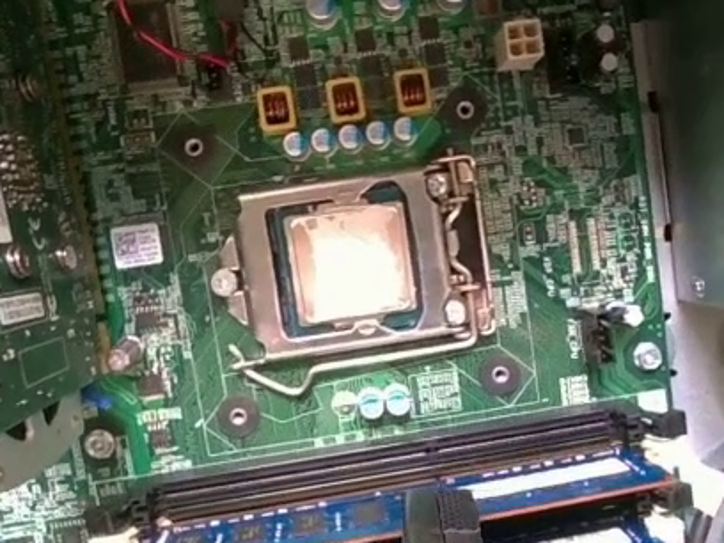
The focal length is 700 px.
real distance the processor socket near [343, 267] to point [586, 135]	78 mm
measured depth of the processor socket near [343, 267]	191 mm
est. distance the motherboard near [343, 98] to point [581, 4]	72 mm
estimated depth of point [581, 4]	196 mm
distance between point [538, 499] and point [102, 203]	138 mm
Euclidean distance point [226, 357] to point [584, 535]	108 mm
